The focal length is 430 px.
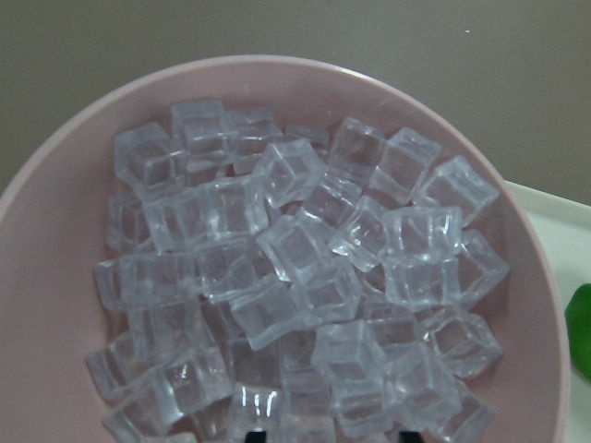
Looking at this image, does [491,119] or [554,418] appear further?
[491,119]

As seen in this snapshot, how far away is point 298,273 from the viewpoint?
0.586 ft

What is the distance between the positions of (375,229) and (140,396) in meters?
0.118

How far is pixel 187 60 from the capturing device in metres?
0.289

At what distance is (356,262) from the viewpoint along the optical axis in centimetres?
18.7

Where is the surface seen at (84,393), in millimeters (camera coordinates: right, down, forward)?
(-85, 69, 170)

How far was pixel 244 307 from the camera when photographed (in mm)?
174

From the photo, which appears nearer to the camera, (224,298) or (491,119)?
(224,298)

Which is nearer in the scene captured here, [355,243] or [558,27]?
[355,243]

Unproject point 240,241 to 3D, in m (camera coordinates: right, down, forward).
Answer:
(-0.023, 0.009, 0.176)

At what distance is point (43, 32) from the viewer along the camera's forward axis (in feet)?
0.904

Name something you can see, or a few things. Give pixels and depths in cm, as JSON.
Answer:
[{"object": "ice", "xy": [295, 249], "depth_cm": 18.1}]

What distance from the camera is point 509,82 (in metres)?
0.338

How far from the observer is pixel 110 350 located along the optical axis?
177 millimetres

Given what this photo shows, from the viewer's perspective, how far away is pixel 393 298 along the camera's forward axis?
17.6 centimetres

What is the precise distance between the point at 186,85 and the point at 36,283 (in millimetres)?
93

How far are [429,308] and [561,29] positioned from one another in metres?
0.338

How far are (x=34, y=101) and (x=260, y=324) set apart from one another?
0.659 feet
